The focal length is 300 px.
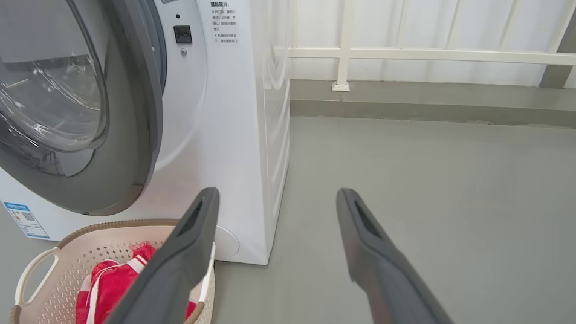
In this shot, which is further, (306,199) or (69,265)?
(306,199)

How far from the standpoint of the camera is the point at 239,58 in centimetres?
37.5

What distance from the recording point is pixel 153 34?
15.03 inches

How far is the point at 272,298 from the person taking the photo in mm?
562

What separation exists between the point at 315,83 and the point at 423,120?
48.9 centimetres

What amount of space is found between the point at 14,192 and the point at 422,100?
130.7 centimetres

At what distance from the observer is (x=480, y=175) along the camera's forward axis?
2.972 feet

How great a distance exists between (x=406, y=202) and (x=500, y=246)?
221 mm

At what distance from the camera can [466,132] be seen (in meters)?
1.14

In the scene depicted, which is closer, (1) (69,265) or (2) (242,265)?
(1) (69,265)

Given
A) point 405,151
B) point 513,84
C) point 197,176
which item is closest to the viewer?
point 197,176

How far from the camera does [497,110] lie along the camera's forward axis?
1153mm

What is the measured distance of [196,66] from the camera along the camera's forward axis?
15.82 inches

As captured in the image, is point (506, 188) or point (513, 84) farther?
point (513, 84)

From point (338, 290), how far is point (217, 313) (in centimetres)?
23.6

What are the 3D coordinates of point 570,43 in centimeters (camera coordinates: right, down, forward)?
(105.8, -44.3, 115.1)

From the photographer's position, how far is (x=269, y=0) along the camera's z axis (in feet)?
1.45

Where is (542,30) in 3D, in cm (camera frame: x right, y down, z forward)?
(95.4, -49.4, 115.8)

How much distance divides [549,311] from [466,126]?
77.5cm

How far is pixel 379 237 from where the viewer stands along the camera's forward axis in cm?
8.5

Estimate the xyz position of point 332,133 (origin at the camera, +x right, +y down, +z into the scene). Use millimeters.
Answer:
(164, -109, 1146)

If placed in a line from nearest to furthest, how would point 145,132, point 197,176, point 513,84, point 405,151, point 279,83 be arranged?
point 145,132 → point 197,176 → point 279,83 → point 405,151 → point 513,84

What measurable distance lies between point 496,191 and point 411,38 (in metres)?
0.72
